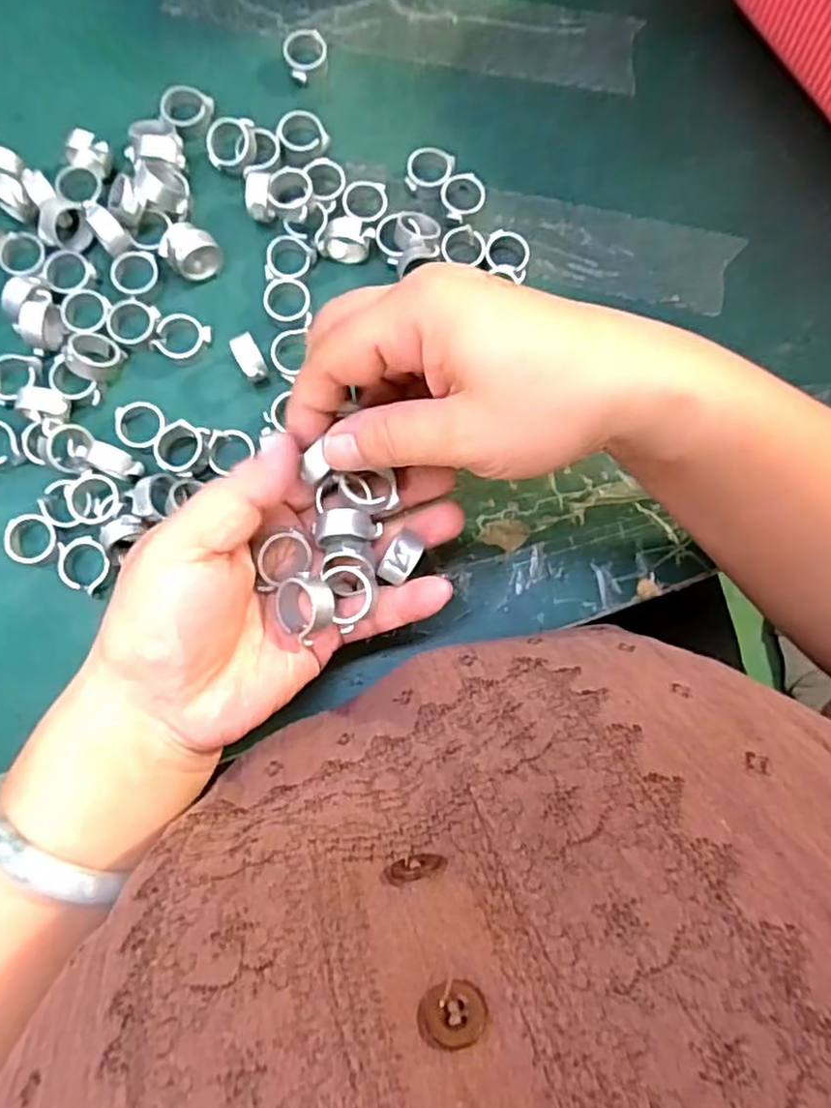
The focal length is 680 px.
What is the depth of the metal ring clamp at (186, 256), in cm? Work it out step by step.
Edge pixels: (167, 227), (214, 276)
Real span ≈ 3.0 cm
Span in pixels = √((214 − 167)² + (276 − 227)²) = 68 px
Depth = focal length × real span / span in pixels = 680 × 3.0 / 68 = 30.0 cm
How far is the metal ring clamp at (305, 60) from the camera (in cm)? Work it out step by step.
Edge pixels: (305, 28), (305, 85)
Real span ≈ 2.7 cm
Span in pixels = 85 − 28 = 57 px
Depth = focal length × real span / span in pixels = 680 × 2.7 / 57 = 32.2 cm
